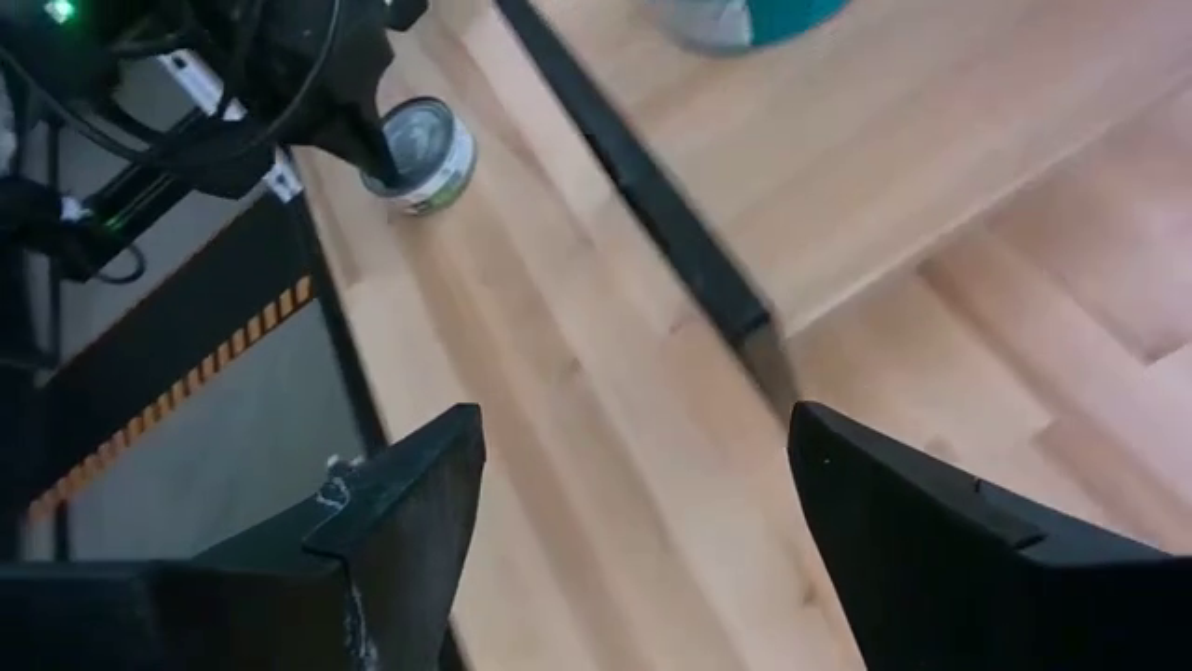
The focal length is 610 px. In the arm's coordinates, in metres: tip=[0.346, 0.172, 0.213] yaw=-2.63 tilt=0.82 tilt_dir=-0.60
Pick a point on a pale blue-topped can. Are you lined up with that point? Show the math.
Pale blue-topped can: pixel (727, 27)
Spot straight below the gripper: (808, 512)
Gap right in the picture ~ 0.010 m (measured parallel to the ground, though from here the point appears left of the landing spot)
Gap up in the picture ~ 0.153 m
Picture right, in the arm's axes = (cos(yaw), sin(yaw)) = (cos(-2.63), sin(-2.63)) = (-0.872, -0.490)
Picture up, in the arm's axes = (-sin(yaw), cos(yaw)) = (0.490, -0.872)
Move = gap right * picture right + gap up * picture up = 0.010 * (-0.872, -0.490) + 0.153 * (0.490, -0.872) = (0.066, -0.138) m
Target = tip + move = (0.346, 0.172) + (0.066, -0.138) = (0.412, 0.034) m
Length of the move = sqrt(0.066**2 + (-0.138)**2) = 0.153 m
Lined up (within 0.02 m)? 0.153 >= 0.02, so no
